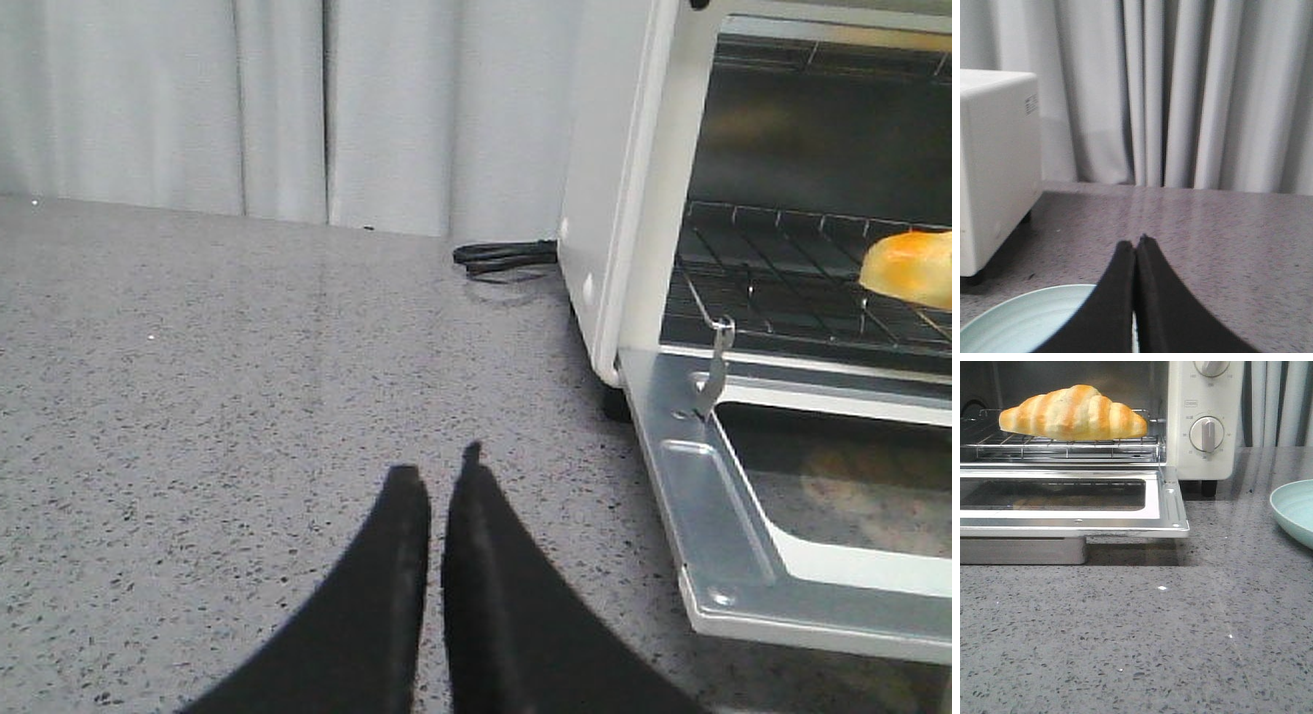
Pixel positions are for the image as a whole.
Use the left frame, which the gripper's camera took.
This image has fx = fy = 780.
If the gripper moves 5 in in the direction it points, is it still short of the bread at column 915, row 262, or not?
Yes.
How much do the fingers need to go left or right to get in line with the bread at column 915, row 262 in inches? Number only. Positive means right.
+7.6
